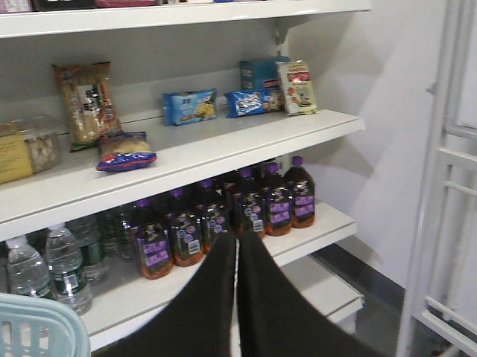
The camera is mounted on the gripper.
Operator: How big a vertical shift, in the gripper's own frame, aims the gripper at the basket (mm)? Use signs: + is up.
Robot: -192
Operator: right of the claw: the basket?
Robot: no
Operator: How far should the end effector advance along its axis to be level with the basket (mm)?
Robot: 167
